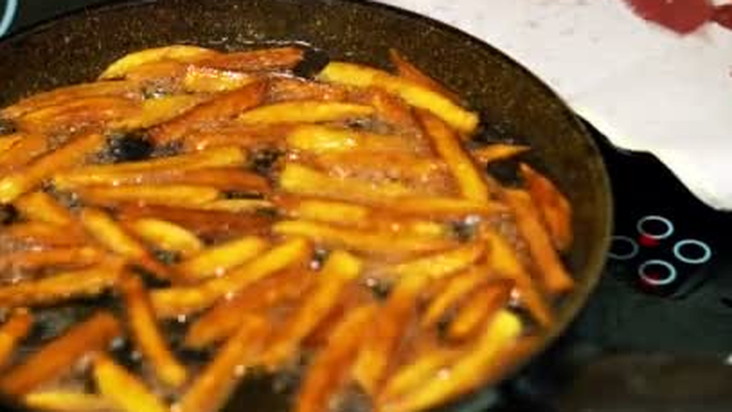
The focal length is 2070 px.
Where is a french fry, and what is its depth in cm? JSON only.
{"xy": [148, 168], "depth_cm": 84.8}
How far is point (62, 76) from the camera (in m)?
0.903
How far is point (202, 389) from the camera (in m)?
0.744
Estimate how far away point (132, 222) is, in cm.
82.1
